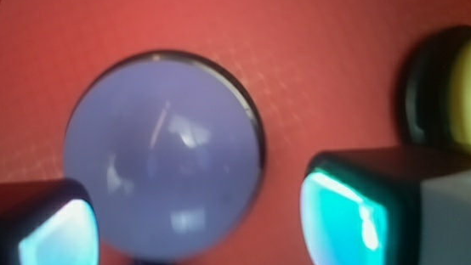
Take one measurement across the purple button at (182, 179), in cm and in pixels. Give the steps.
Actual size ≈ 7.0 cm
Edges: (114, 68), (219, 240)
Size in the image = √((219 - 114)² + (240 - 68)²) = 202 px
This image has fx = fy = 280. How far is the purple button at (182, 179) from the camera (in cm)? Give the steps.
Distance from the camera = focal length × actual size / size in the image = 280 × 7.0 / 202 = 9.7 cm
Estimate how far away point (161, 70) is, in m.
0.100
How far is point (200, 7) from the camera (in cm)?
13.2
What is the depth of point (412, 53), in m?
0.134
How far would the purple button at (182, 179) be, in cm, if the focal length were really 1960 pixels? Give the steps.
Distance from the camera = focal length × actual size / size in the image = 1960 × 7.0 / 202 = 67.9 cm
